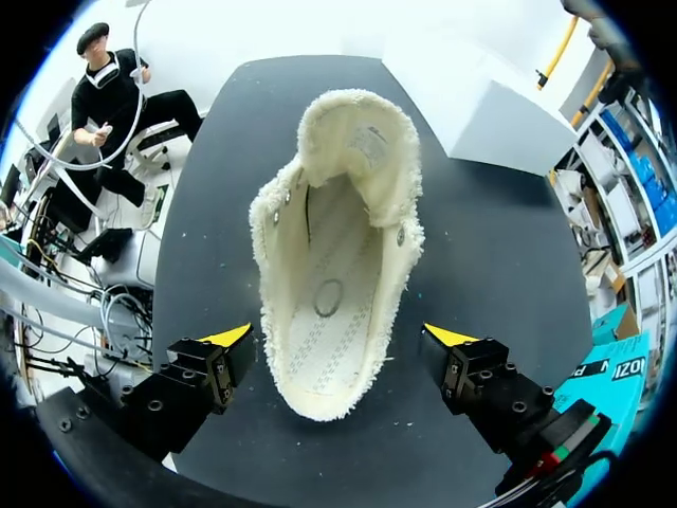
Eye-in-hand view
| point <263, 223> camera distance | 10.2cm. |
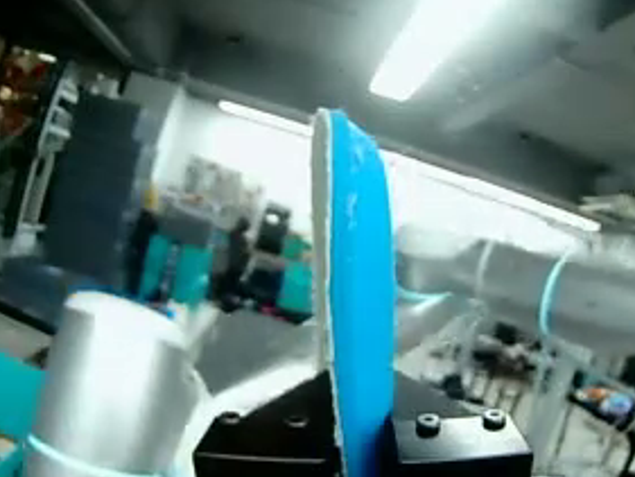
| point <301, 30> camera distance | 385.0cm. |
